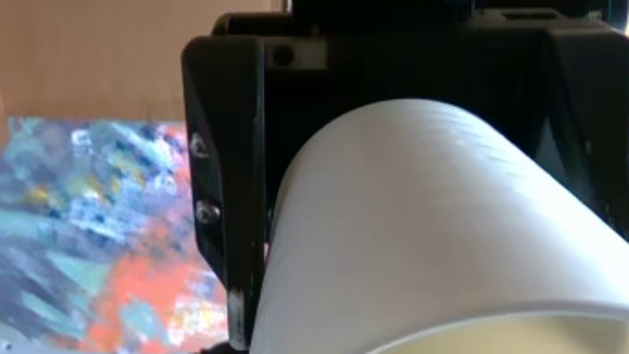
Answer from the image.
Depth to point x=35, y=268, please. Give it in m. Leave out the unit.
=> 1.029
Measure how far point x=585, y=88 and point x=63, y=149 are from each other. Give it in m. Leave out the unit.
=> 0.905
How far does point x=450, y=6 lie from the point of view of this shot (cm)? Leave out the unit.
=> 17.5
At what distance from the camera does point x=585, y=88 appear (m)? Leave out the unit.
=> 0.149
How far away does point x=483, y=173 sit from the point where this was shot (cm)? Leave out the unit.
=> 10.1
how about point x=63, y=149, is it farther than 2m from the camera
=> no
